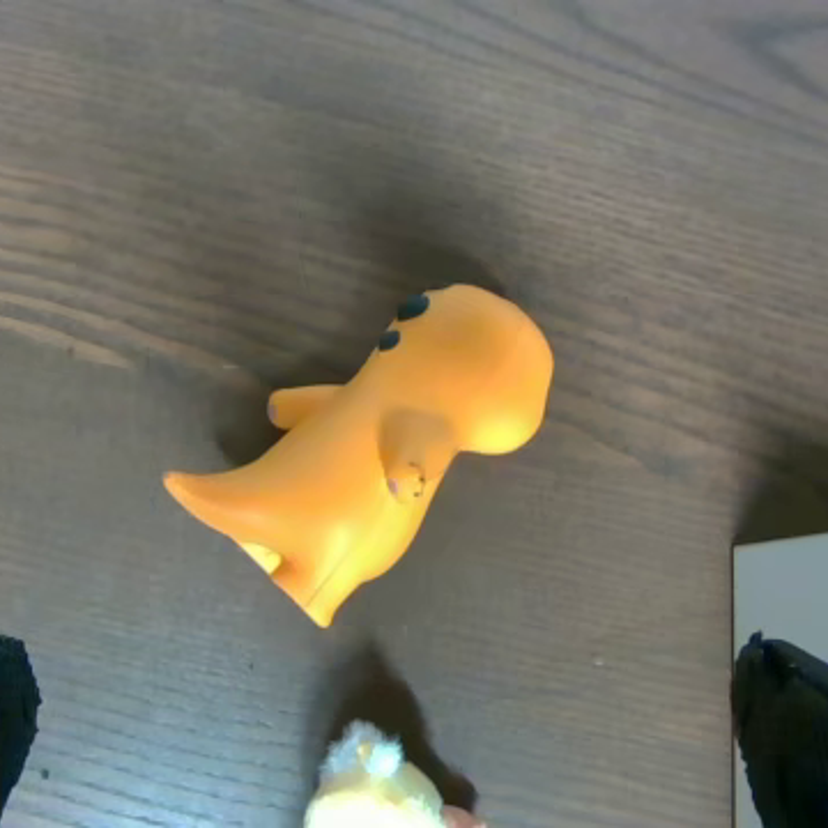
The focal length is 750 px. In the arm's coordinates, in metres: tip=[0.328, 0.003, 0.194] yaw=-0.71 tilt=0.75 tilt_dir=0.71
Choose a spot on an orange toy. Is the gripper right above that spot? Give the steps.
Orange toy: pixel (320, 504)
Going straight down, the gripper lands at: (301, 648)
Gap right in the picture ~ 0.002 m
Gap up in the picture ~ 0.045 m
Picture right, in the arm's axes = (cos(yaw), sin(yaw)) = (cos(-0.71), sin(-0.71)) = (0.758, -0.652)
Picture up, in the arm's axes = (-sin(yaw), cos(yaw)) = (0.652, 0.758)
Move = gap right * picture right + gap up * picture up = 0.002 * (0.758, -0.652) + 0.045 * (0.652, 0.758) = (0.031, 0.033) m
Goal = tip + move = (0.328, 0.003) + (0.031, 0.033) = (0.359, 0.036) m
Length of the move = sqrt(0.031**2 + 0.033**2) = 0.045 m
Lined up (within 0.02 m)? 0.045 >= 0.02, so no
